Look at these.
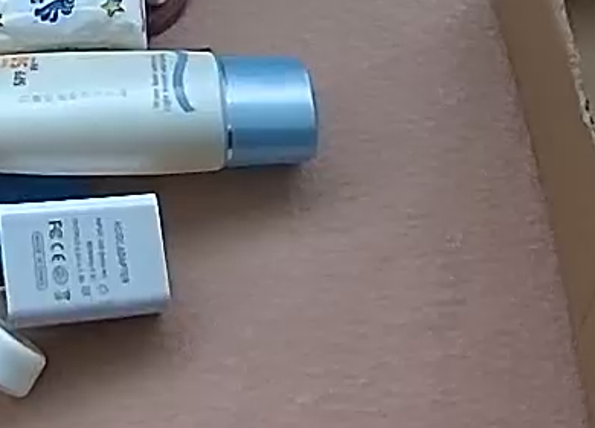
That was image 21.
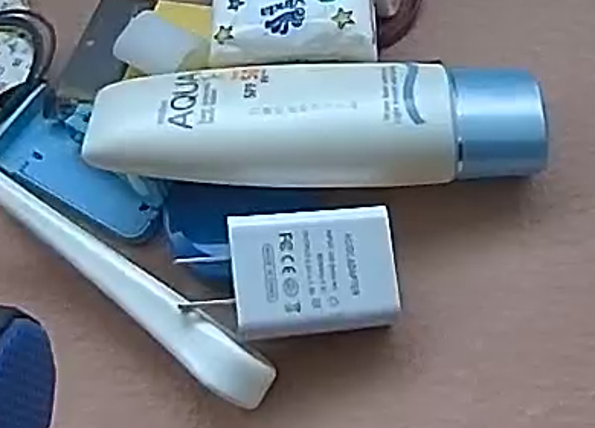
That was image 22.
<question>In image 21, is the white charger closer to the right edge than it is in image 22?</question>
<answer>no</answer>
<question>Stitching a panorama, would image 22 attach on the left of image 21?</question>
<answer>yes</answer>
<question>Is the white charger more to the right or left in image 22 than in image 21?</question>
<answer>right</answer>
